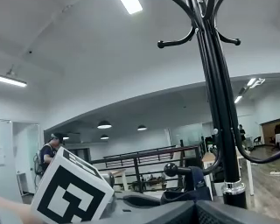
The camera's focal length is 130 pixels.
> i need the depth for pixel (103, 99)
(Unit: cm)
295.6 centimeters.
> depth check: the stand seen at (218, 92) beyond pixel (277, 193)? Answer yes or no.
No.
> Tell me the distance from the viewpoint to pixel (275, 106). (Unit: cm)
296.2 centimeters.
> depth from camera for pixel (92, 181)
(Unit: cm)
12.5 centimeters.
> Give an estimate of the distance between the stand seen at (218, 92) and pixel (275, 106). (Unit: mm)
5095 millimeters.
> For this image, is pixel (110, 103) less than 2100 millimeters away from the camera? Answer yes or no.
No.
